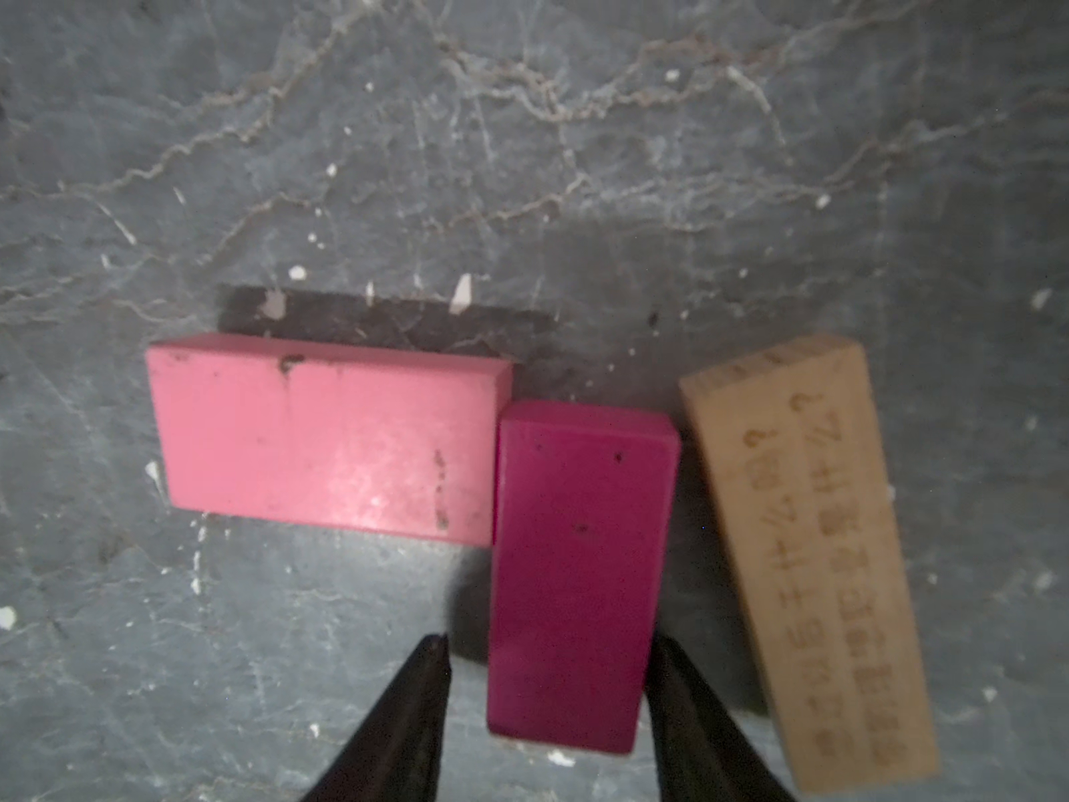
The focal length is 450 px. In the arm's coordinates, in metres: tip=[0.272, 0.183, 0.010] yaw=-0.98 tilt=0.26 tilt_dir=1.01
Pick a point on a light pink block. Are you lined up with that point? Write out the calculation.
Light pink block: pixel (325, 436)
Going straight down, the gripper lands at: (556, 657)
Gap right in the image ≈ -0.038 m
Gap up in the image ≈ 0.049 m
Image right, in the arm's axes = (cos(yaw), sin(yaw)) = (cos(-0.98), sin(-0.98)) = (0.557, -0.830)
Image up, in the arm's axes = (-sin(yaw), cos(yaw)) = (0.830, 0.557)
Move = gap right * image right + gap up * image up = -0.038 * (0.557, -0.830) + 0.049 * (0.830, 0.557) = (0.020, 0.059) m
Goal = tip + move = (0.272, 0.183) + (0.020, 0.059) = (0.292, 0.242) m
Distance to move = sqrt(0.020^2 + 0.059^2) = 0.062 m
Lined up (within 0.02 m)? 0.062 >= 0.02, so no
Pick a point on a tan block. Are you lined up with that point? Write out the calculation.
Tan block: pixel (817, 557)
Going straight down, the gripper lands at: (556, 657)
Gap right in the image ≈ 0.043 m
Gap up in the image ≈ 0.032 m
Image right, in the arm's axes = (cos(yaw), sin(yaw)) = (cos(-0.98), sin(-0.98)) = (0.557, -0.830)
Image up, in the arm's axes = (-sin(yaw), cos(yaw)) = (0.830, 0.557)
Move = gap right * image right + gap up * image up = 0.043 * (0.557, -0.830) + 0.032 * (0.830, 0.557) = (0.051, -0.018) m
Goal = tip + move = (0.272, 0.183) + (0.051, -0.018) = (0.323, 0.165) m
Distance to move = sqrt(0.051^2 + (-0.018)^2) = 0.054 m
Lined up (within 0.02 m)? 0.054 >= 0.02, so no
